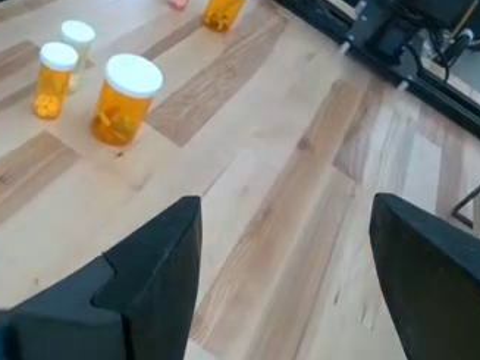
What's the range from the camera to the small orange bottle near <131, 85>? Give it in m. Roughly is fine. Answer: About 0.36 meters.
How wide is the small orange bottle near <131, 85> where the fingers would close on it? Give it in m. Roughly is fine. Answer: About 0.04 meters.
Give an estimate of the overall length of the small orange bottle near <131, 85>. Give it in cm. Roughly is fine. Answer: About 8 centimeters.
